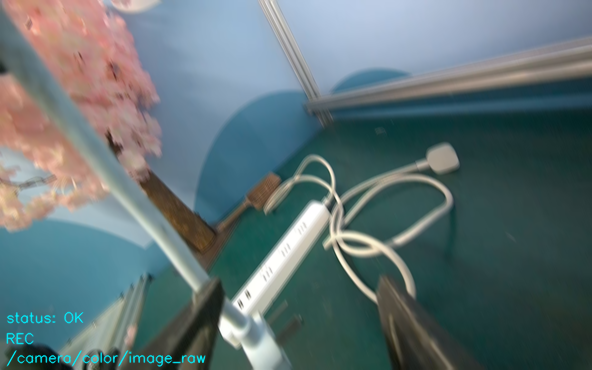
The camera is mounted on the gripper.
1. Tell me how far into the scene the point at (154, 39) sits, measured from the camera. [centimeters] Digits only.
52
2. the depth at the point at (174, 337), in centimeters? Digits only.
7
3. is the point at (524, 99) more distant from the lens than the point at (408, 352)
yep
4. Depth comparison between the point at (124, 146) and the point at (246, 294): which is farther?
point at (124, 146)
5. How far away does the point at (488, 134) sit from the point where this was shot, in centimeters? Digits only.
32
